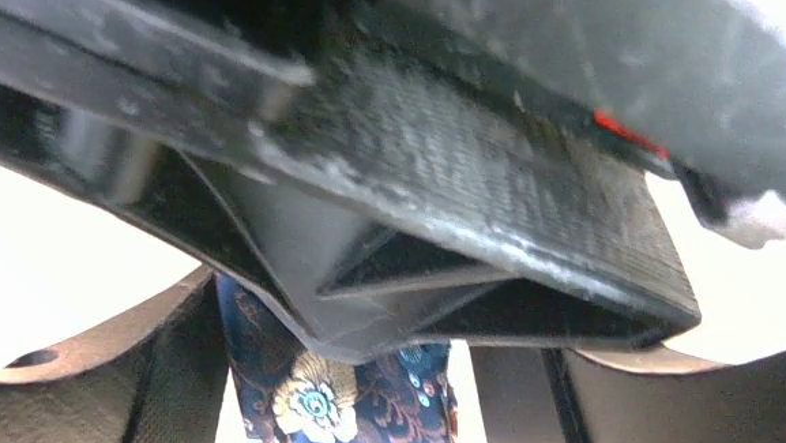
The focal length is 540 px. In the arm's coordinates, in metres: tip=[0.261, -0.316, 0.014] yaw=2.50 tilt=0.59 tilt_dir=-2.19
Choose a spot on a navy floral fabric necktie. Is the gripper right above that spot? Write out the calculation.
Navy floral fabric necktie: pixel (308, 405)
Going straight down, the gripper lands at: (354, 252)
Offset right in the picture ≈ -0.011 m
Offset up in the picture ≈ -0.028 m
Picture right, in the arm's axes = (cos(yaw), sin(yaw)) = (cos(2.50), sin(2.50)) = (-0.801, 0.598)
Picture up, in the arm's axes = (-sin(yaw), cos(yaw)) = (-0.598, -0.801)
Move = offset right × picture right + offset up × picture up = -0.011 × (-0.801, 0.598) + (-0.028) × (-0.598, -0.801) = (0.026, 0.016) m
New position = tip + move = (0.261, -0.316) + (0.026, 0.016) = (0.287, -0.300) m
Distance to move = √(0.026² + 0.016²) = 0.031 m
Lined up (within 0.02 m)? 0.031 ≥ 0.02, so no
